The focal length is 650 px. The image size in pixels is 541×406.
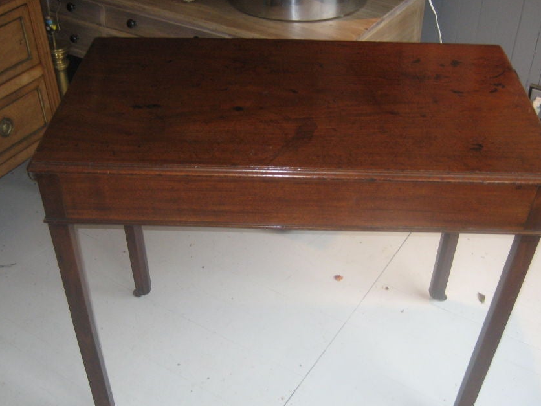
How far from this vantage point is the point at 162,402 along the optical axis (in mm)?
1260

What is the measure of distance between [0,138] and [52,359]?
1.93 ft

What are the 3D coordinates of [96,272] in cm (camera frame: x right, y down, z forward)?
(-42, 17, 157)

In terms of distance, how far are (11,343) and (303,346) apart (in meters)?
0.62

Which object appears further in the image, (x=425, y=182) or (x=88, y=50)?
(x=88, y=50)

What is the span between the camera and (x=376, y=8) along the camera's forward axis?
1.61 metres

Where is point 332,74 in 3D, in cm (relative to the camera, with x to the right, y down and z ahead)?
(10, -22, 109)

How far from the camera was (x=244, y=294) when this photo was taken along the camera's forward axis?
1.50m

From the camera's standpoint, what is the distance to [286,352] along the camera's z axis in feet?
4.46

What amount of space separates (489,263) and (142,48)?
98 centimetres

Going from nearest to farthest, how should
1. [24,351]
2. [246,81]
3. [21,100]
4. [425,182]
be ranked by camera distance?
[425,182]
[246,81]
[24,351]
[21,100]

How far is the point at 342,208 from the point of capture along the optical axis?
904 millimetres

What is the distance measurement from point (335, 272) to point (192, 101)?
70cm

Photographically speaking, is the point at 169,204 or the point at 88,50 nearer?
the point at 169,204

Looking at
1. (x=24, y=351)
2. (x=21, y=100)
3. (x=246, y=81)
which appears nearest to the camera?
(x=246, y=81)

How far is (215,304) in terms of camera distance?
1473 millimetres

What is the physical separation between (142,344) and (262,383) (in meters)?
0.27

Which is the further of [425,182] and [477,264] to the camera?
[477,264]

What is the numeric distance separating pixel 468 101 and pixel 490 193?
0.20 meters

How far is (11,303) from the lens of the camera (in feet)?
4.83

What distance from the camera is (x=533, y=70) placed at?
175cm

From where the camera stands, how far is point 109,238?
1671mm

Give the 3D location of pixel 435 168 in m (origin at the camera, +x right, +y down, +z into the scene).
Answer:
(0.22, -0.05, 0.86)
